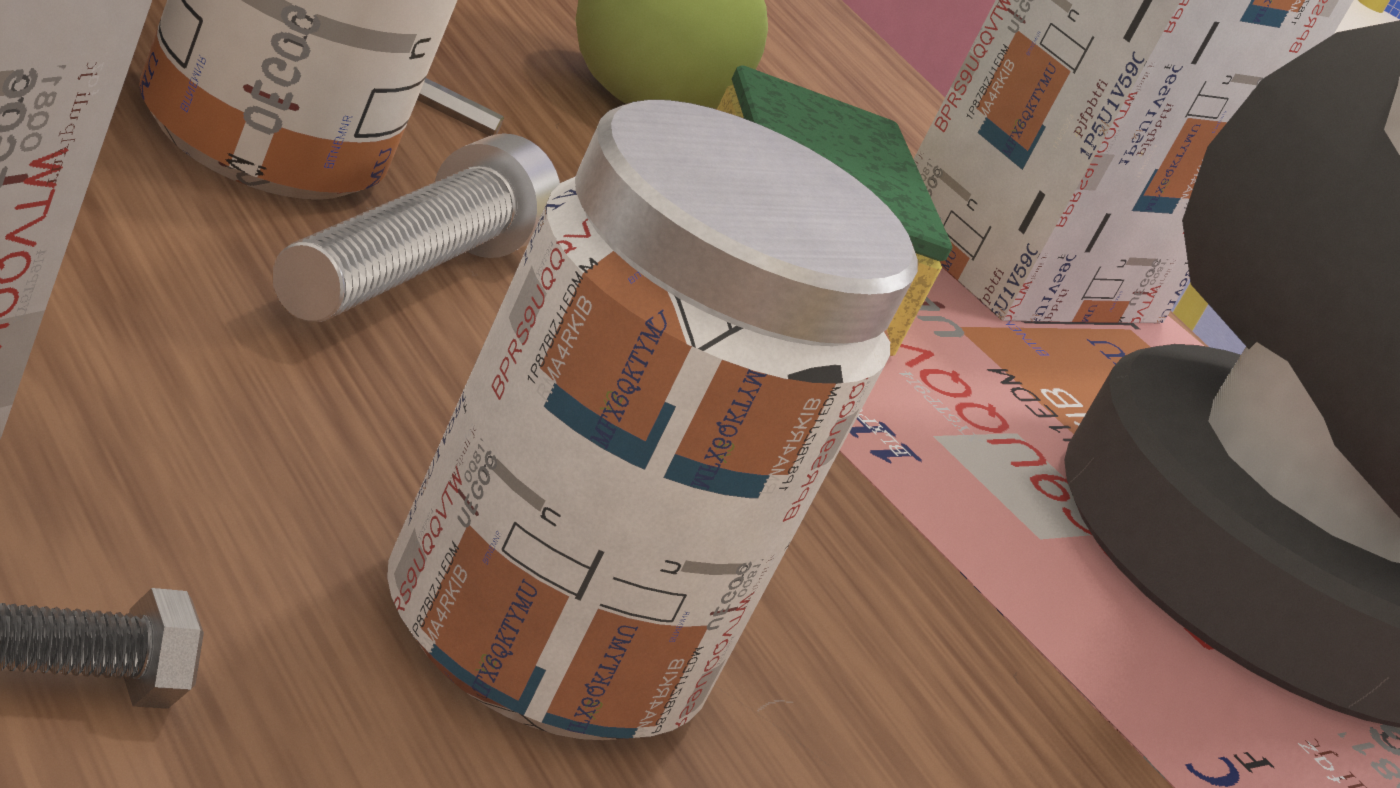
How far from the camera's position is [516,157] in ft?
2.077

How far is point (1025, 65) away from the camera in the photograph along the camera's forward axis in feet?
2.482

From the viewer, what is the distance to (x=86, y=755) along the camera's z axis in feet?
1.363

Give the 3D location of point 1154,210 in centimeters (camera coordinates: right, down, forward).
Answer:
(14.7, -5.9, 77.7)

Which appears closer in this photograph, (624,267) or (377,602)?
(624,267)

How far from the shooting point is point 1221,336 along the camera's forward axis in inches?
110.10

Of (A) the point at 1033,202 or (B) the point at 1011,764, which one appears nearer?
(B) the point at 1011,764

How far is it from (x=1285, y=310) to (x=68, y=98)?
338mm

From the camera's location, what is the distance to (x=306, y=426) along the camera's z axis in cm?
53.7

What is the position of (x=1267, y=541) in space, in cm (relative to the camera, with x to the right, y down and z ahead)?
(14.6, 3.8, 61.7)

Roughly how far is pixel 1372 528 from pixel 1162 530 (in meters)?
0.056

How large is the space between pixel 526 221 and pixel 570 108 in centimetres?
13.7

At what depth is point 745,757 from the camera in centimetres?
49.9

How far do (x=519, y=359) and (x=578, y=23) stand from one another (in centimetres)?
34.4

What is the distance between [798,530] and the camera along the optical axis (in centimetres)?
59.2

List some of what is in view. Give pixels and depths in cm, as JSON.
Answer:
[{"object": "bolt", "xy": [420, 229], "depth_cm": 59.2}]

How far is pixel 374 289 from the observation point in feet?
1.882

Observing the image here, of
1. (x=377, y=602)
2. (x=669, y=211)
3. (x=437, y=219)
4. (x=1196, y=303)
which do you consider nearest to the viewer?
(x=669, y=211)
